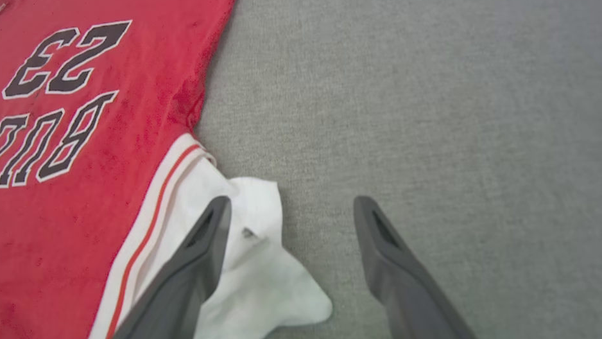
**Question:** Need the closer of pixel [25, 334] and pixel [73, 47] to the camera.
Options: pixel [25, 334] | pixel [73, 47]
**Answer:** pixel [25, 334]

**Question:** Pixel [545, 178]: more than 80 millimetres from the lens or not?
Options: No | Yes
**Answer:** Yes

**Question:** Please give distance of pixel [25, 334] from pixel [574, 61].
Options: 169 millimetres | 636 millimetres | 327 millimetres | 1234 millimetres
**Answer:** 327 millimetres

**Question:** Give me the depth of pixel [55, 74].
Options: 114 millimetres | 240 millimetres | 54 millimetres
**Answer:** 240 millimetres

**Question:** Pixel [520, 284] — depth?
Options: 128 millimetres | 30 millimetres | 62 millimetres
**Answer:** 128 millimetres

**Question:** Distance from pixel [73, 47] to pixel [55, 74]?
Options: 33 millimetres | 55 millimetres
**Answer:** 33 millimetres

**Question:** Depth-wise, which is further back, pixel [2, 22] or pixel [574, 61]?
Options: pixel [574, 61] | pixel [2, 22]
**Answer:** pixel [2, 22]

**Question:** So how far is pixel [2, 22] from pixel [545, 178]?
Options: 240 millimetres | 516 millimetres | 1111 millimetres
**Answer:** 516 millimetres

